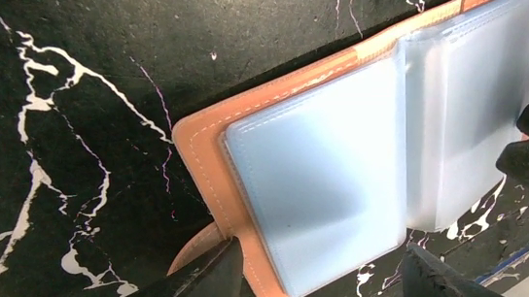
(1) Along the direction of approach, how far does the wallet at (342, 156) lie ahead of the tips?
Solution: 0.020 m
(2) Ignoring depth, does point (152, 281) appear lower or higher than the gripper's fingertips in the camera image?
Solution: lower
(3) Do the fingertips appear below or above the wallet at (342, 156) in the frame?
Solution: below
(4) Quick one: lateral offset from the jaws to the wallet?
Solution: right: 0.008 m
